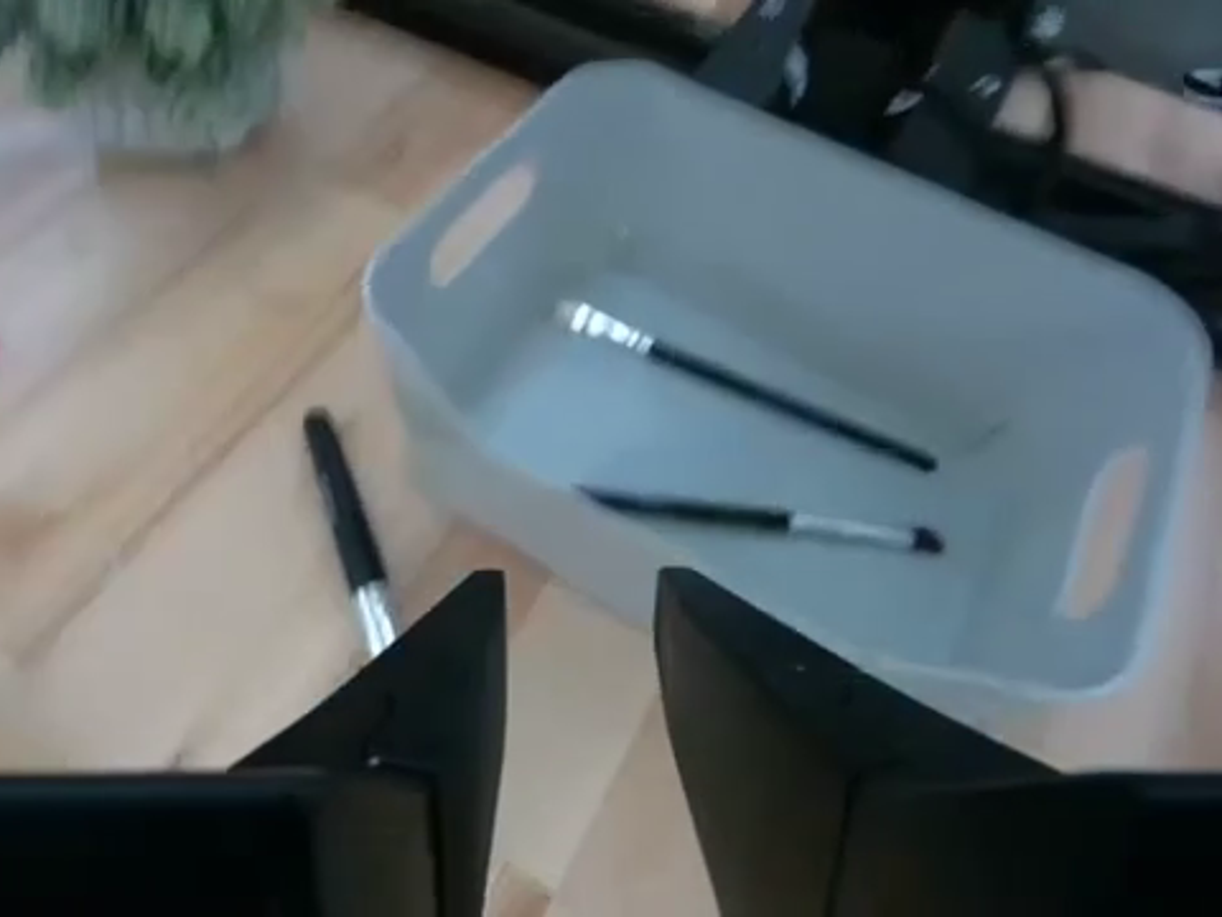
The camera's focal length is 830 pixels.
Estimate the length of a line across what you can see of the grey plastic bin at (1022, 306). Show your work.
Real size ≈ 19.9 cm
Edge pixels: (394, 237), (1167, 567)
Size in pixels = √((1167 − 394)² + (567 − 237)²) = 840 px
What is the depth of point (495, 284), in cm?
27.9
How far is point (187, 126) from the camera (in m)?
0.306
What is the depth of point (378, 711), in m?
0.067
